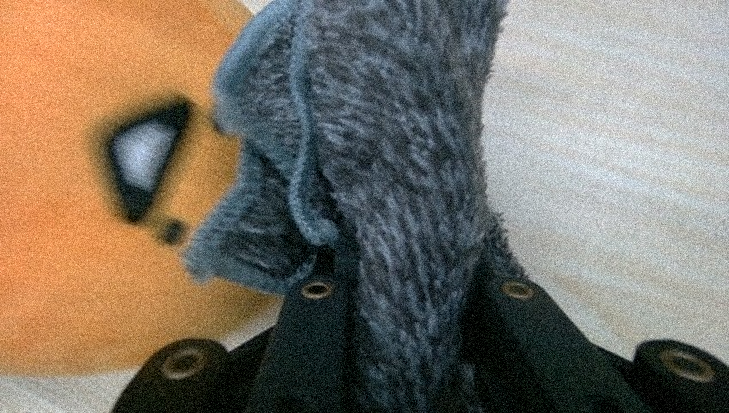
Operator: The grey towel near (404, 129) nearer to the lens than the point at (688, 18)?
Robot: Yes.
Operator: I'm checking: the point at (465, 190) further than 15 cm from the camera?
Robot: No.
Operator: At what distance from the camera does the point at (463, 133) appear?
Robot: 7.3 cm.
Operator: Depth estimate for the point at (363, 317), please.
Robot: 7.4 cm.
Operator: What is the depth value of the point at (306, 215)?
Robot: 8.4 cm.
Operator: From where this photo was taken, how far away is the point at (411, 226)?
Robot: 7.3 cm.
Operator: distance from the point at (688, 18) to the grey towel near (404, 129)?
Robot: 17.7 cm.
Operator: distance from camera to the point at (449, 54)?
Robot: 7.4 cm.
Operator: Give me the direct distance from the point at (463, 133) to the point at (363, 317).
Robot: 4.1 cm.
